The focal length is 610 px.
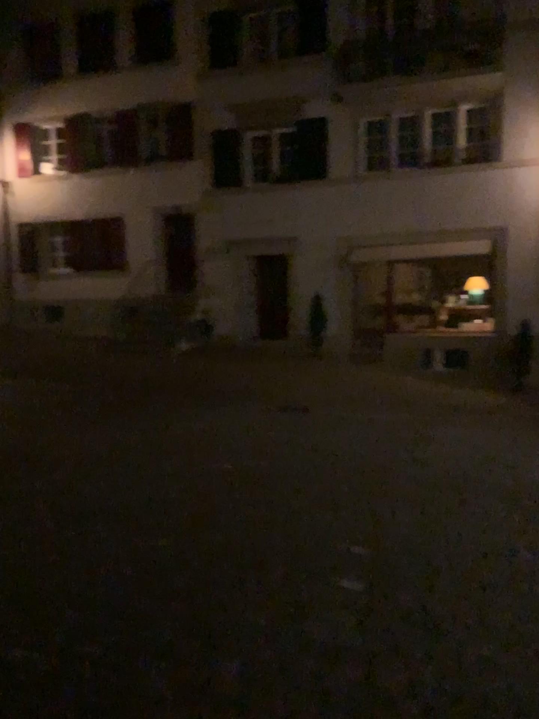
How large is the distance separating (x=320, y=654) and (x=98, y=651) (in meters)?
0.96

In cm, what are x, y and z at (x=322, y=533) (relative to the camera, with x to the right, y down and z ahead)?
(36, 121, 403)

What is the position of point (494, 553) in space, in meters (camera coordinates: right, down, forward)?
(1.44, 1.29, 3.87)

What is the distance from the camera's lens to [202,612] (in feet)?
9.71

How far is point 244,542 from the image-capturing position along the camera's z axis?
3830 mm

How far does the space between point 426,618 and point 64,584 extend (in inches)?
73.4

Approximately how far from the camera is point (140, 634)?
2.74 m

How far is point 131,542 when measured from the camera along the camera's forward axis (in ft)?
12.2

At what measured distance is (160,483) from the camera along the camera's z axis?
4812mm

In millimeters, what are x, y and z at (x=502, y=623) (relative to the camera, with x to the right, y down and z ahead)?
(1166, 1353, 3018)

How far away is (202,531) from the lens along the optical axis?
3.97 m

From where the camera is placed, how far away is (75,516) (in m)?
4.03

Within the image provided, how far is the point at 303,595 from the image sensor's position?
3182mm

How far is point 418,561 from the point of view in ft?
12.0
